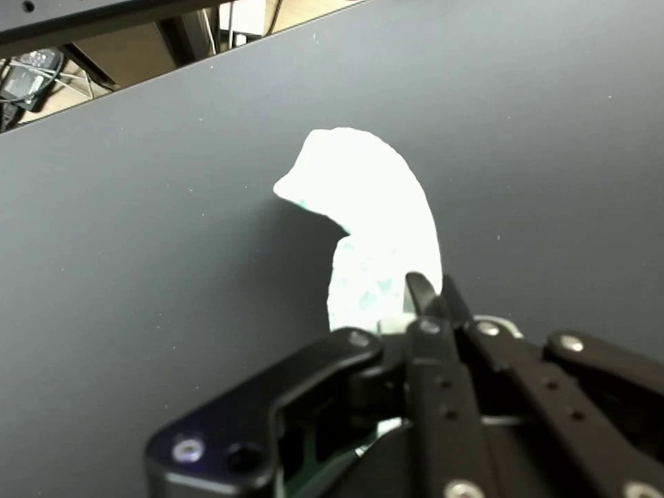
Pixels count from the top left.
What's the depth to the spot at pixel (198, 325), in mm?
Estimated at 343 millimetres.
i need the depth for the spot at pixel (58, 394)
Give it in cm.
The camera is 33.1 centimetres from the spot at pixel (58, 394).
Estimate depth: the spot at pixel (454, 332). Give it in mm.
Roughly 133 millimetres from the viewpoint.
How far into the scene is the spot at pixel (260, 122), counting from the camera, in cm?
Approximately 33.7 centimetres.
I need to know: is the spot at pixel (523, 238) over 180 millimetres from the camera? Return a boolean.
True
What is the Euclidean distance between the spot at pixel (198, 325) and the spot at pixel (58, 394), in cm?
Estimated: 9.8 centimetres.
